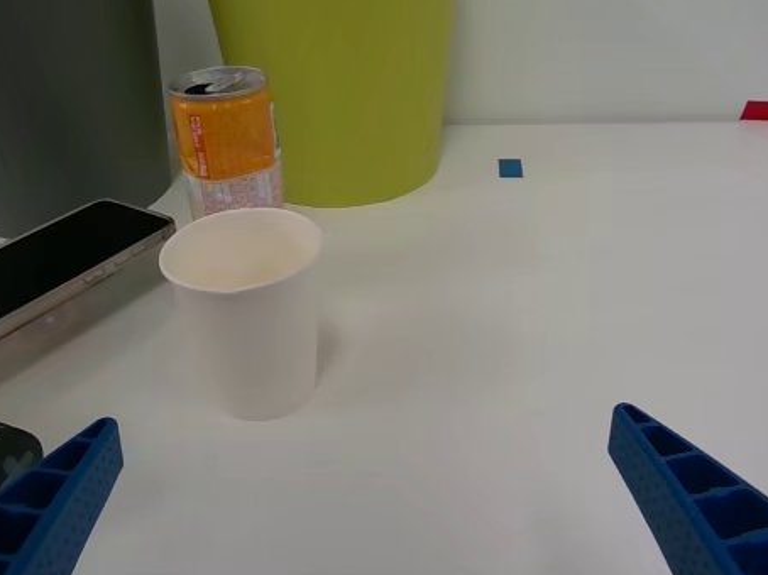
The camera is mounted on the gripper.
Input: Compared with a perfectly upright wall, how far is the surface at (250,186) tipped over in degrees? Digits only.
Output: 0
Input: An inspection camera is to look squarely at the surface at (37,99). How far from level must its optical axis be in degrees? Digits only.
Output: 6
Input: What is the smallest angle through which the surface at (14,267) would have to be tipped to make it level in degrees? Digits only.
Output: 3
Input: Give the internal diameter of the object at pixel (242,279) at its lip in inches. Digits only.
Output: 2.6
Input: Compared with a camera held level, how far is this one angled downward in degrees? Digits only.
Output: 34
